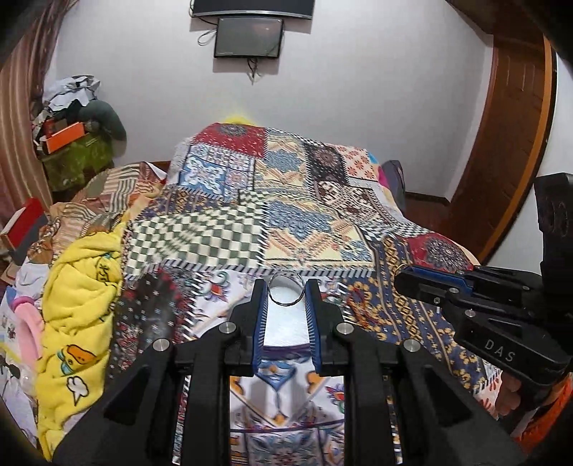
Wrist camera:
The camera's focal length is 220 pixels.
How far back from the lens is the surface at (454,256)?
1) 8 inches 2) 13 inches
2) 13 inches
Which lies at a shorter distance from the camera: the surface at (189,103) or the surface at (308,200)?
1) the surface at (308,200) 2) the surface at (189,103)
1) the surface at (308,200)
Tell me how far into the scene the surface at (359,109) sits, measured from the camera.
1) 53 inches 2) 85 inches 3) 218 inches 4) 136 inches
1) 53 inches
Which sits closer to the camera, the surface at (365,193) or the surface at (313,49), in this frame?
1) the surface at (365,193) 2) the surface at (313,49)
1) the surface at (365,193)
How far is the surface at (308,200) to the surface at (359,109)?
1) 27 inches 2) 48 inches
2) 48 inches
Can you tell how far the surface at (236,91) is from the camera?
1) 47 inches 2) 12 inches 3) 92 inches 4) 24 inches
1) 47 inches
Straight-line distance, the surface at (189,103) to the surface at (454,256)?
1) 273 inches 2) 62 inches 3) 130 inches 4) 574 inches
2) 62 inches
